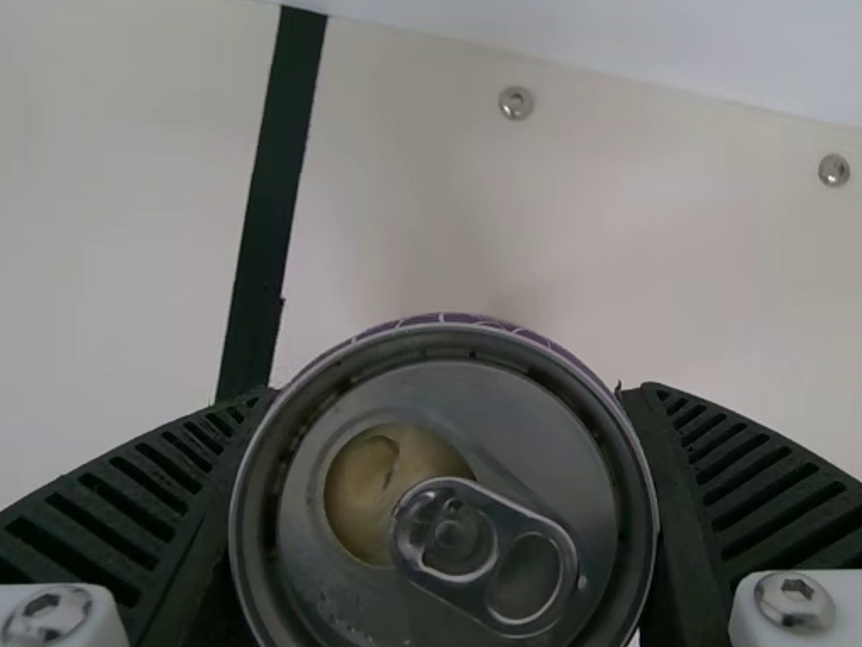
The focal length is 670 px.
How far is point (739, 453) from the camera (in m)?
0.10
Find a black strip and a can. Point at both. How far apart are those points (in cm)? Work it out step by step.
Black strip: pixel (298, 41), depth ≈ 26.2 cm
Can: pixel (446, 515), depth ≈ 8.4 cm
Offset across the image ≈ 16.5 cm
Depth offset = 26.2 − 8.4 = 17.8 cm
Straight-line distance = √(offset across the image² + depth offset²) = √(16.5² + 17.8²) = 24.3 cm
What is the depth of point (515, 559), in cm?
8.5
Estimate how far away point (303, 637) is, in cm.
8.4
